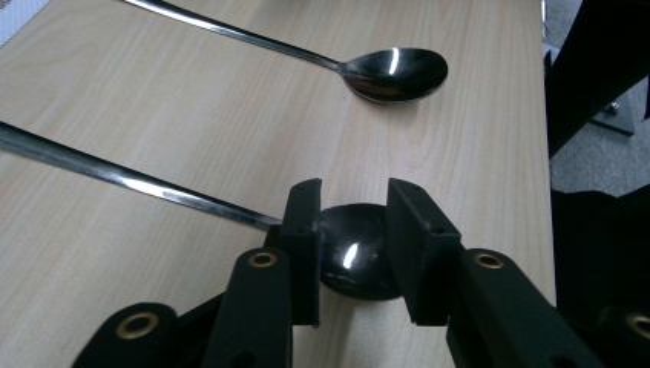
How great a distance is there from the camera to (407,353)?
4.79 inches

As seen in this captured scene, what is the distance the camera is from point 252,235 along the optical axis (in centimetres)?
13.2

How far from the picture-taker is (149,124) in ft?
0.48

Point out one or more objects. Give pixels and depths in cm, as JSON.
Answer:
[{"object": "worktop", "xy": [474, 154], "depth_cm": 16.5}]

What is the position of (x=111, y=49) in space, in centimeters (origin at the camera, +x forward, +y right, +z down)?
(15.9, -10.3, -6.5)

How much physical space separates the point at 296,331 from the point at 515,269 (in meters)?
0.08

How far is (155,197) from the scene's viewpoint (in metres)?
0.13

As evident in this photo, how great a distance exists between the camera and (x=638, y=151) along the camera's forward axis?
1.05 m

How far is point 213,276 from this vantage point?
123 millimetres

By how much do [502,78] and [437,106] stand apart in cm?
5.0

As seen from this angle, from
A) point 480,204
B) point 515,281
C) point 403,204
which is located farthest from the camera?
point 480,204

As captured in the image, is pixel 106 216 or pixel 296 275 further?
pixel 106 216

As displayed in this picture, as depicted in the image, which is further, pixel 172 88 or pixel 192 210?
pixel 172 88

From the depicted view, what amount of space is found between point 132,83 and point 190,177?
0.06m

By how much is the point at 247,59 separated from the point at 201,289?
11.3cm

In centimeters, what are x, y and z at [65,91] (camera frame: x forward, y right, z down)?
(14.6, -11.5, -4.1)

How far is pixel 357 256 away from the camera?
0.10 m

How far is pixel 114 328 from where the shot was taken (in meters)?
0.05
